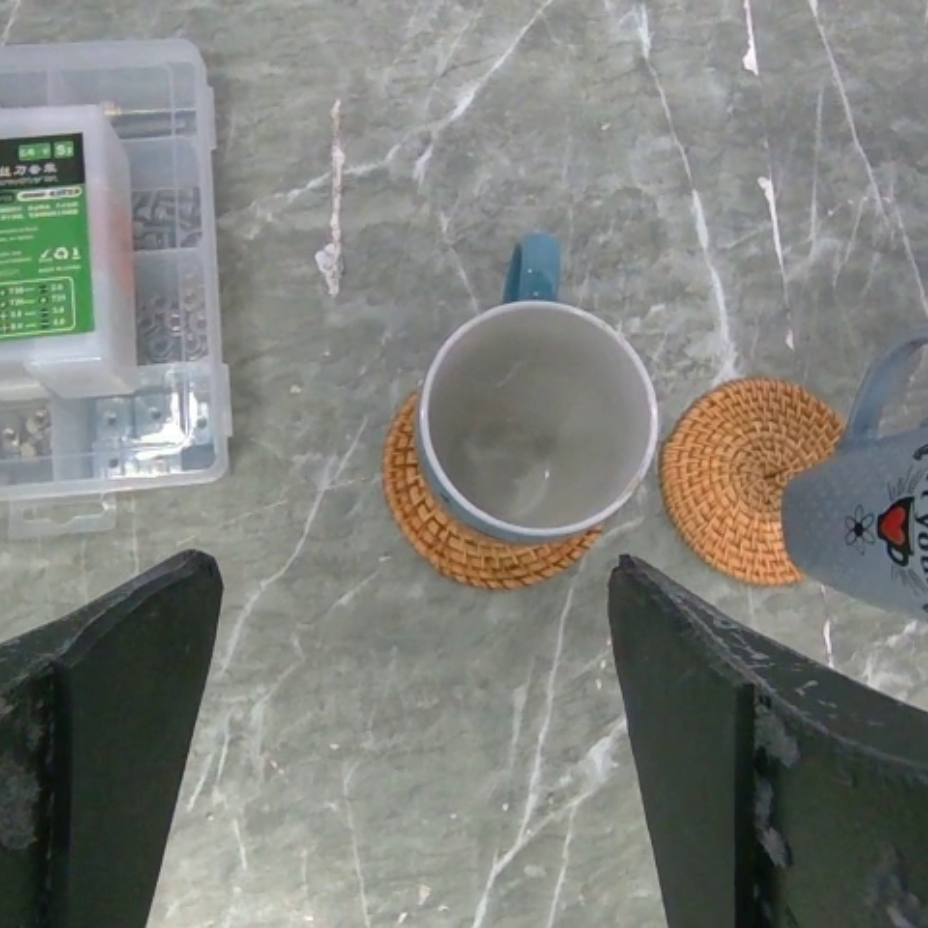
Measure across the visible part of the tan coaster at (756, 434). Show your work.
Physical size ≈ 9.6 cm
Edges: (717, 568), (769, 379)
Apparent size = √((769 − 717)² + (568 − 379)²) = 196 px
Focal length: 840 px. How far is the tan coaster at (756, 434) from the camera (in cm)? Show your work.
Depth = focal length × physical size ÷ apparent size = 840 × 9.6 ÷ 196 = 41.1 cm
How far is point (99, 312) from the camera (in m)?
0.30
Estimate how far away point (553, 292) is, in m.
0.31
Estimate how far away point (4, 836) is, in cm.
7.7
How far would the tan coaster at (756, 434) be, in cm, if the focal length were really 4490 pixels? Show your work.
Depth = focal length × physical size ÷ apparent size = 4490 × 9.6 ÷ 196 = 219.9 cm
